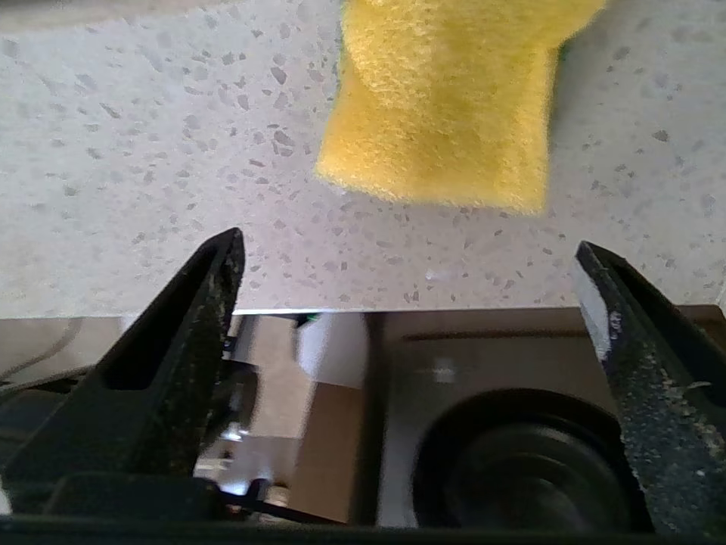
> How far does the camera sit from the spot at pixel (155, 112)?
Approximately 13.9 cm.
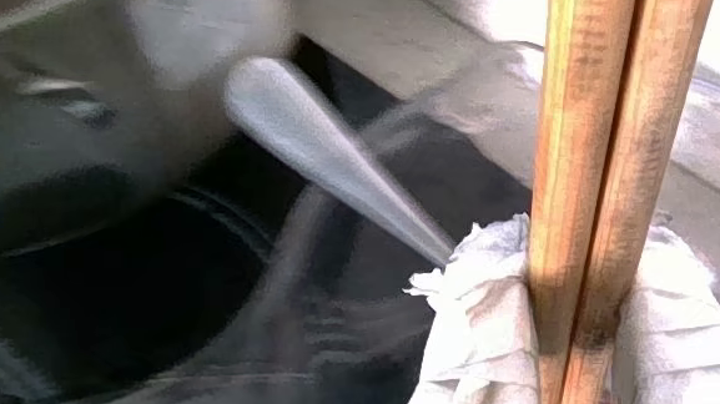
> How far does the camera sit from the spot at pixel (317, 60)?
Approximately 40.5 cm.
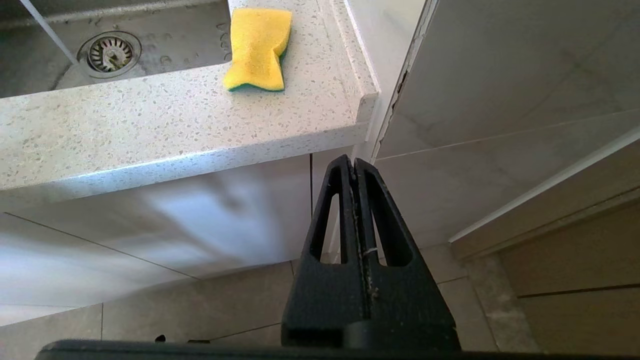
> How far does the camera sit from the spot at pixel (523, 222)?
Approximately 78.5 cm.
